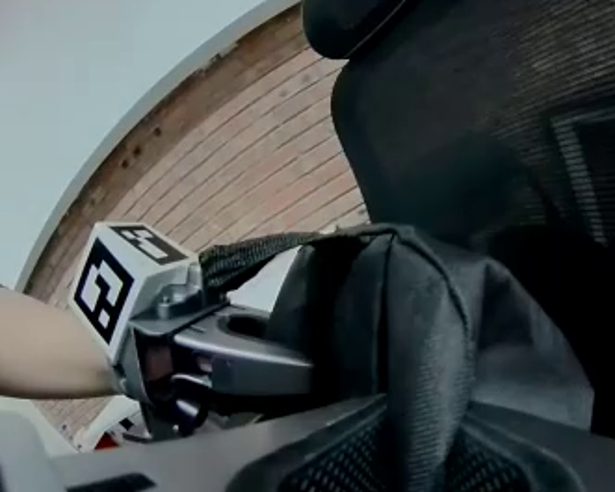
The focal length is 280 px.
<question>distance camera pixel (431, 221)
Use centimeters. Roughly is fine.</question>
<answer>roughly 29cm</answer>
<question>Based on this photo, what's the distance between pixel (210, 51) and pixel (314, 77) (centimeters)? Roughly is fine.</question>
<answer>roughly 33cm</answer>
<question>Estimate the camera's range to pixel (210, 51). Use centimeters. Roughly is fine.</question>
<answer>roughly 79cm</answer>
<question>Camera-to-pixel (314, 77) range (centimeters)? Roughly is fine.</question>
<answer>roughly 81cm</answer>
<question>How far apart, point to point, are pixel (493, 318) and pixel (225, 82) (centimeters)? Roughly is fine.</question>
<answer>roughly 101cm</answer>
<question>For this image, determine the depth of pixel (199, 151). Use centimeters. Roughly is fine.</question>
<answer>roughly 95cm</answer>
